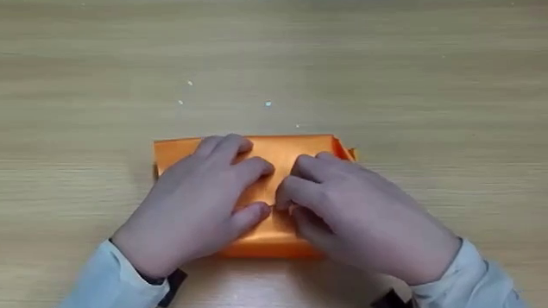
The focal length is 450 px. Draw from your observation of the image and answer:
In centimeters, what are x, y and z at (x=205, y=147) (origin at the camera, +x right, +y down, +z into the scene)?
(-6.5, -0.6, 42.7)

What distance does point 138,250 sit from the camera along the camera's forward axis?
0.34 m

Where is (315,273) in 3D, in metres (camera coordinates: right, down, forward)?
(0.042, 0.129, 0.502)

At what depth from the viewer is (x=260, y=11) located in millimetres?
682

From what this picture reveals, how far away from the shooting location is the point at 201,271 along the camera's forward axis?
0.49 metres

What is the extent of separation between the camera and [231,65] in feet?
2.04

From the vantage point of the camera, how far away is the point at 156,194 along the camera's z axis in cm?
37.3

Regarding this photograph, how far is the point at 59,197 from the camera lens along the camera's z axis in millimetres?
503

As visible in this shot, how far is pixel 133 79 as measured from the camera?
0.60m

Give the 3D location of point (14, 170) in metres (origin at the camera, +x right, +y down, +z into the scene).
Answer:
(-0.316, 0.020, 0.513)

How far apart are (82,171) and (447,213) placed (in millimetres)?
429

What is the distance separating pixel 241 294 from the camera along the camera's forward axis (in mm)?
479

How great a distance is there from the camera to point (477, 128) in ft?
2.00
